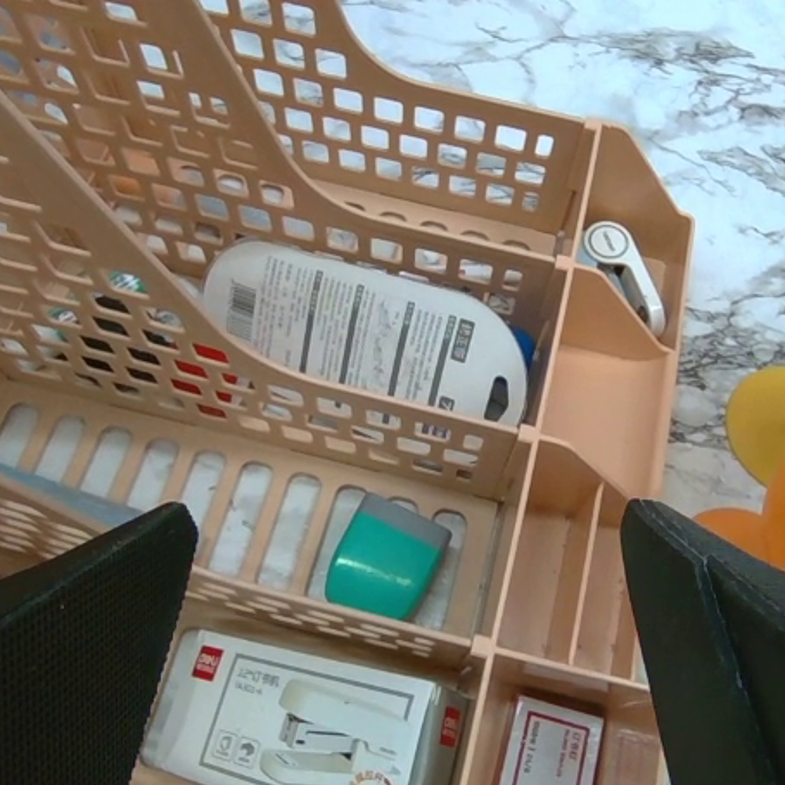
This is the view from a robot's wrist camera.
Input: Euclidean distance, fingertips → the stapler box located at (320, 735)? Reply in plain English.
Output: The gap between the jaw tips and the stapler box located at (320, 735) is about 147 mm.
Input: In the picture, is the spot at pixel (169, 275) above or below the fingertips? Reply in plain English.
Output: The spot at pixel (169, 275) appears above the fingertips in the picture.
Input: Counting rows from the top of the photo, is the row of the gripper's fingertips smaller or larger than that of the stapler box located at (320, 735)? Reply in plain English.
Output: The row number is smaller for the gripper's fingertips.
